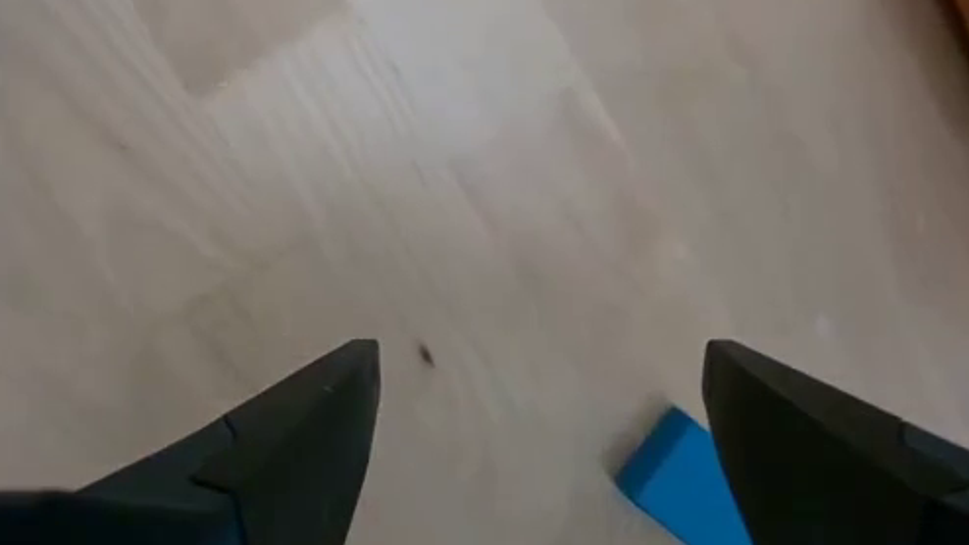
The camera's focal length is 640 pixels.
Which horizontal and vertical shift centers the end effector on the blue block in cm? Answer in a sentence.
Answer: Depth aside, aligning with the blue block needs a move of 4.3 cm to the right and 6.7 cm down.
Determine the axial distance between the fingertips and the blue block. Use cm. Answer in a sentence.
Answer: The axial distance from the jaws to the blue block is 4.9 cm.
